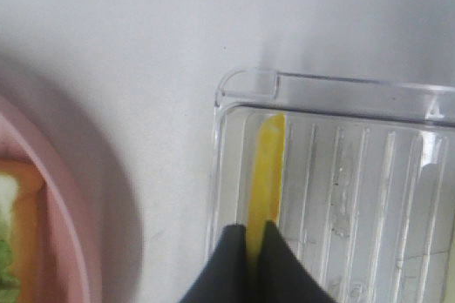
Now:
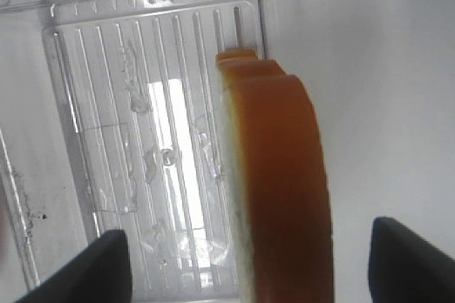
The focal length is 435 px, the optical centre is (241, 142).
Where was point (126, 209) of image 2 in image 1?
out of view
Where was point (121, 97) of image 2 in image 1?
[319, 212]
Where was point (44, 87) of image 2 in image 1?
[227, 178]
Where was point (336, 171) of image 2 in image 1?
out of view
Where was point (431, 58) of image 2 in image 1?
out of view
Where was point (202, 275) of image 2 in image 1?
out of view
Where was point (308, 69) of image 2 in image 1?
out of view
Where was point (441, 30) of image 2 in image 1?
out of view
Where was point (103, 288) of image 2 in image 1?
on the gripper
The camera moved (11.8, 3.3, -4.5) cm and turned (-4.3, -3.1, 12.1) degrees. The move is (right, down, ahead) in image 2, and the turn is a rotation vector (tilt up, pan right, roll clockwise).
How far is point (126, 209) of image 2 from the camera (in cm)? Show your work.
Same point in image 1: out of view, so can't triangulate
Estimated depth ~ 26.0 cm
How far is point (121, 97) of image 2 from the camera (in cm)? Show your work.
Same point in image 1: (319, 212)
Lens distortion: small
Without the rotation = (319, 212) rotated by (4.3, 3.1, -12.1) degrees = (352, 159)
Disparity in x = 352 - 121 = 231 px
Pixels from centre = 352 - 241 = 111 px
Depth = (focal length * move right - pixels from centre * move ahead) / disparity = (435 * 11.8 - 111 * (-4.5)) / 231 = (5133 - (-499.5)) / 231 = 5632.5 / 231 = 24.4 cm
